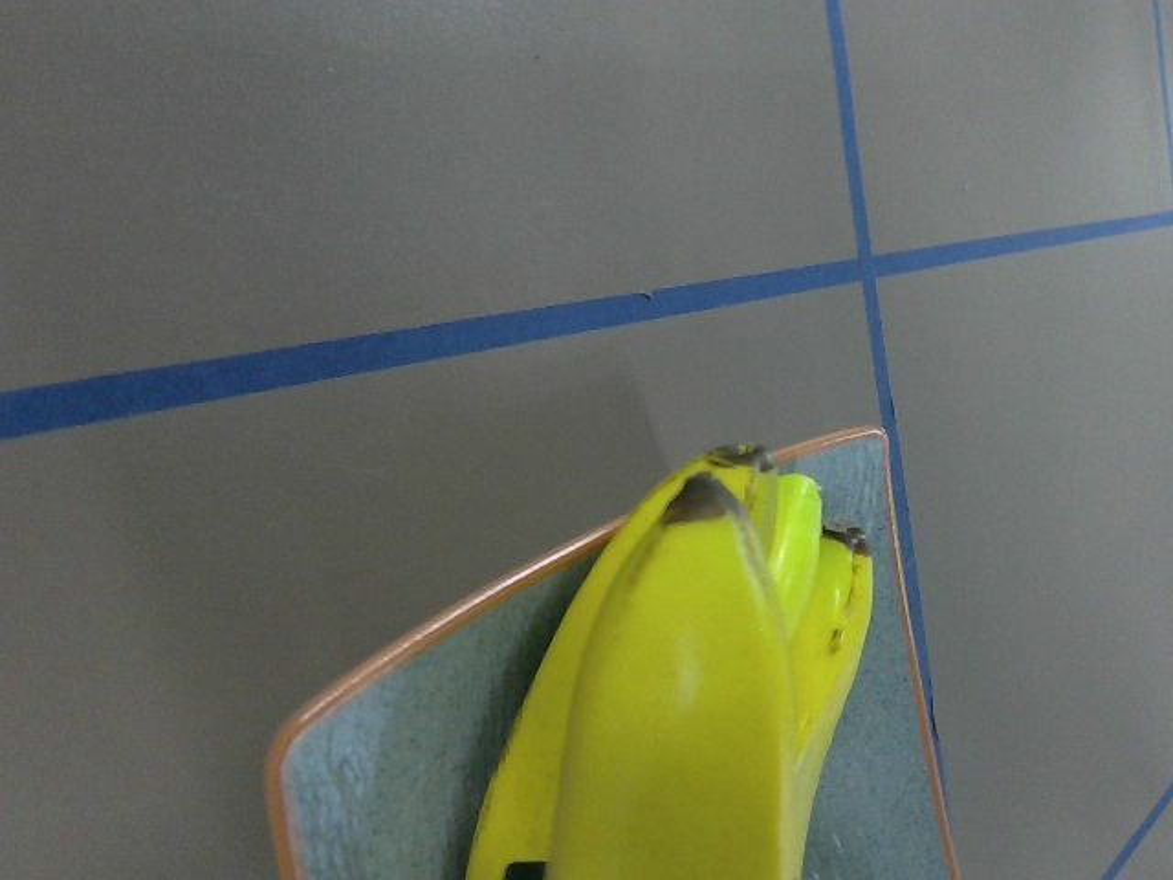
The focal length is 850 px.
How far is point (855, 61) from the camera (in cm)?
37.6
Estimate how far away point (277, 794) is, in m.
0.156
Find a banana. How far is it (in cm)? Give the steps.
Location: (679, 761)
Edges: (580, 676), (790, 676)
Span in pixels = 790 - 580 = 210 px
Actual span ≈ 3.5 cm
Depth = focal length * actual span / span in pixels = 850 * 3.5 / 210 = 14.2 cm
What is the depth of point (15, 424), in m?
0.186
